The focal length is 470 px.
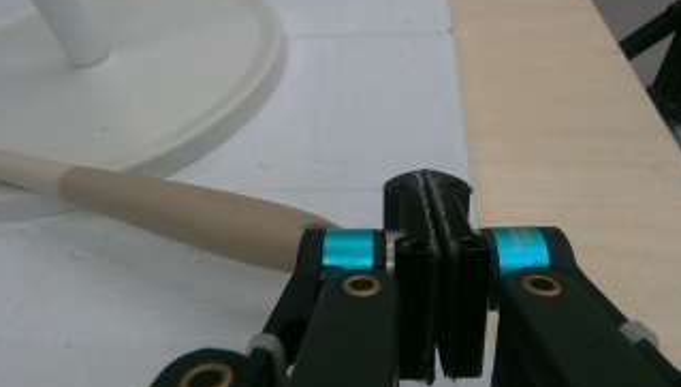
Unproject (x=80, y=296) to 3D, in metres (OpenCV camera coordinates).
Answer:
(-0.091, 0.036, 0.170)

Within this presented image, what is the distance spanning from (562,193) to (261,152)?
0.130 meters

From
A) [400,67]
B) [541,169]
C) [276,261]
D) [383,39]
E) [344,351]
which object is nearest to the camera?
[344,351]

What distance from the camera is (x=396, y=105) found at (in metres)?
0.224

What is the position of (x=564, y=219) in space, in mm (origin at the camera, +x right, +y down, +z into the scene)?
(88, 10, 177)

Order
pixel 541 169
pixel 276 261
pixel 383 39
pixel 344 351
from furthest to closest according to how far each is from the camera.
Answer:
pixel 383 39, pixel 541 169, pixel 276 261, pixel 344 351

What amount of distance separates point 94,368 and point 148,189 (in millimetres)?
59

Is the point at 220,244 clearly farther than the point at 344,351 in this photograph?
Yes

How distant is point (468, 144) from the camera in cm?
20.5

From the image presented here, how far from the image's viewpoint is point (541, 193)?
0.603 ft

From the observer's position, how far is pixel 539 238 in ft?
0.262

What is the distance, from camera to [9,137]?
0.722 feet

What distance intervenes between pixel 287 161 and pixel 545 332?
0.158m

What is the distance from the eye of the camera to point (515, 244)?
0.259 ft

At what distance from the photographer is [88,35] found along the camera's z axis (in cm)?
24.9

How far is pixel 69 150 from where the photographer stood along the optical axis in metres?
0.210

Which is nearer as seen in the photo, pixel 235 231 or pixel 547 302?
pixel 547 302

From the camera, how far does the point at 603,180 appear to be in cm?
18.9

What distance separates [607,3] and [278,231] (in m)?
1.829

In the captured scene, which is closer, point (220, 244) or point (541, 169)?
point (220, 244)

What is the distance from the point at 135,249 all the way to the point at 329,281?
0.133 m

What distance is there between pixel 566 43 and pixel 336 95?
14.2 cm

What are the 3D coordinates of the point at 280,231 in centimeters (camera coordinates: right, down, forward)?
(-1.6, 1.0, 12.7)
